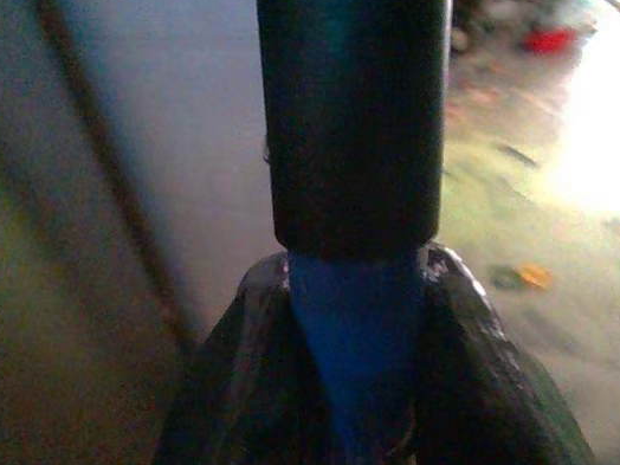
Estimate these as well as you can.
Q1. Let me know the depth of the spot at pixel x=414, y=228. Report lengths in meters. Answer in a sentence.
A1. The distance between the lens and the spot at pixel x=414, y=228 is 0.065 m.

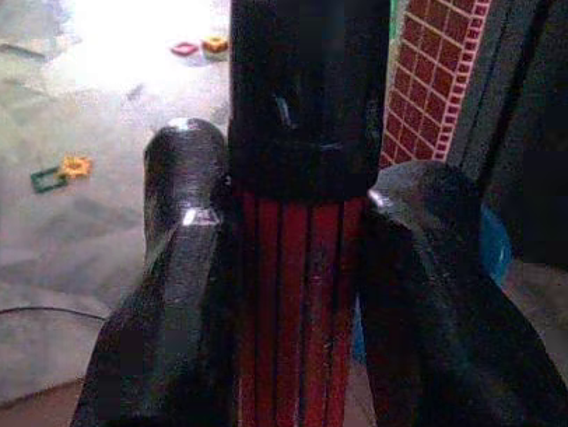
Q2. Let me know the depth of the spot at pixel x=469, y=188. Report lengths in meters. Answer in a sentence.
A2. The distance between the lens and the spot at pixel x=469, y=188 is 0.115 m.

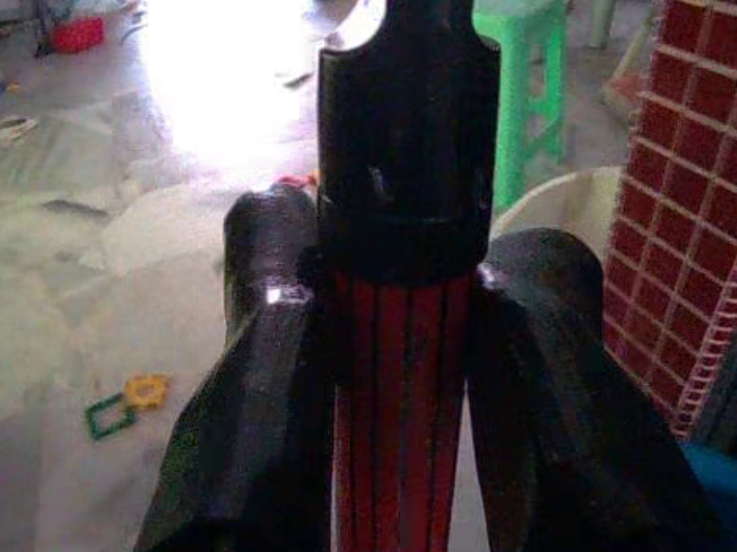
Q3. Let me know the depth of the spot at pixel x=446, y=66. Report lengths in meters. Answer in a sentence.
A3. The distance between the lens and the spot at pixel x=446, y=66 is 0.068 m.

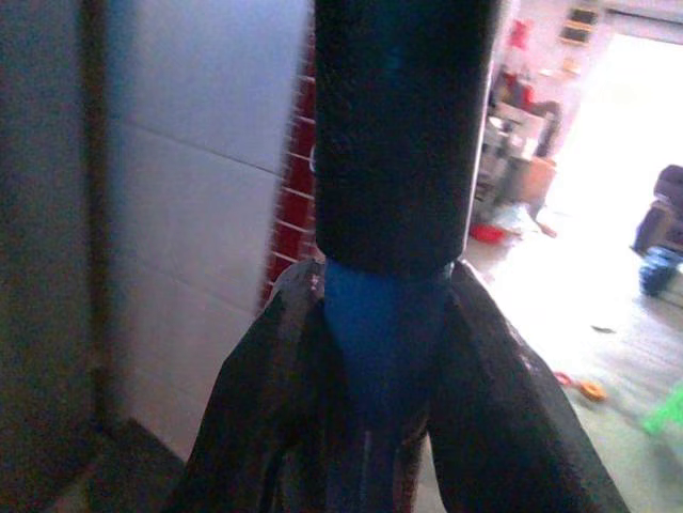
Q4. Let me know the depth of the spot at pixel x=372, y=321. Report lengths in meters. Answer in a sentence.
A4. The distance between the lens and the spot at pixel x=372, y=321 is 0.065 m.

